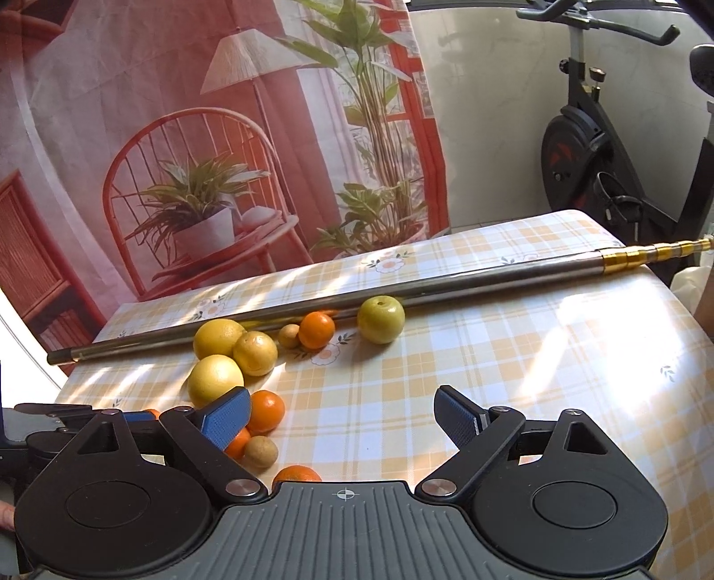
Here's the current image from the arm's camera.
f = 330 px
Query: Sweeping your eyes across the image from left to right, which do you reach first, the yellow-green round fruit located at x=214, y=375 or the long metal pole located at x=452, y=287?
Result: The yellow-green round fruit
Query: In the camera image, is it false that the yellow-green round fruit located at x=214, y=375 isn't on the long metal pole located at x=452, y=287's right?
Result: No
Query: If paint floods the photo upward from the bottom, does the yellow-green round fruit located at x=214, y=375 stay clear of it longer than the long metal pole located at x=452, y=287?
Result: No
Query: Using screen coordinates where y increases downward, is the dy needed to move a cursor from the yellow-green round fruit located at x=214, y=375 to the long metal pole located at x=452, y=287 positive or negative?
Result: Negative
